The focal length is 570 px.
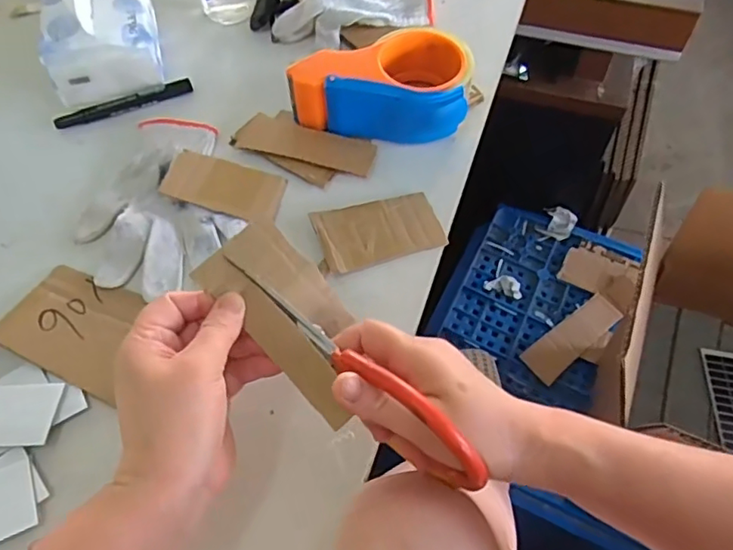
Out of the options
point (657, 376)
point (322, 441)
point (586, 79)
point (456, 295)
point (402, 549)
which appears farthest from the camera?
point (456, 295)

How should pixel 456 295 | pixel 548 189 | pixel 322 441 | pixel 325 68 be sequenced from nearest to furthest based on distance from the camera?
1. pixel 322 441
2. pixel 325 68
3. pixel 456 295
4. pixel 548 189

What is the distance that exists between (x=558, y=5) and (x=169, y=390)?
61.9cm

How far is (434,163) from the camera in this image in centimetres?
51.1

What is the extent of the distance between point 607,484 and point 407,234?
0.240 metres

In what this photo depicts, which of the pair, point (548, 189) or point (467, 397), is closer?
point (467, 397)

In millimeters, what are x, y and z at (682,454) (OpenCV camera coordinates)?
(157, 89, 284)

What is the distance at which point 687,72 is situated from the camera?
1.763 metres

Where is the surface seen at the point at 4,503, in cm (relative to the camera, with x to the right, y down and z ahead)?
(-22.2, 14.0, 35.2)

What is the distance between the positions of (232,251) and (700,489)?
0.897 ft

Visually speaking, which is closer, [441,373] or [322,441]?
[441,373]

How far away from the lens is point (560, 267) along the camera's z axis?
904mm

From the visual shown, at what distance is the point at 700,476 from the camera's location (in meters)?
0.279

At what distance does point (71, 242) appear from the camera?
0.474 meters

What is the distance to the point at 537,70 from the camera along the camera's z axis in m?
0.797

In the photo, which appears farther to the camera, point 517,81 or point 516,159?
point 516,159

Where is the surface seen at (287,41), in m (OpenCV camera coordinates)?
(-0.084, -0.247, 0.607)

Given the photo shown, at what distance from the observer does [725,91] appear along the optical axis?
1.710 metres

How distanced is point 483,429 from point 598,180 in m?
0.759

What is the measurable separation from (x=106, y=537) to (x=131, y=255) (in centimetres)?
25.4

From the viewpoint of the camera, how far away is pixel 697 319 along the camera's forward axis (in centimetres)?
68.9

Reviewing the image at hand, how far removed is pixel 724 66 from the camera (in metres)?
1.780

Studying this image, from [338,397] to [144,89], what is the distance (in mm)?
415
